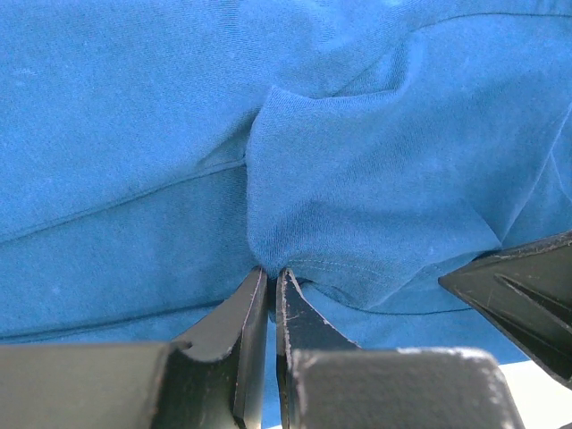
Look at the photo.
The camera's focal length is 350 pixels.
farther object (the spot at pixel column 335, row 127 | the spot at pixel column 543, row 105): spot at pixel column 543, row 105
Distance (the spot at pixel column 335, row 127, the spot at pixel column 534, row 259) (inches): 4.4
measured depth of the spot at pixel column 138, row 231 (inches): 6.5
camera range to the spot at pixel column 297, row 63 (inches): 6.4
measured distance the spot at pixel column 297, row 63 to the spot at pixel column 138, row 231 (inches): 4.3
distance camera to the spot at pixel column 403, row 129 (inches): 7.0
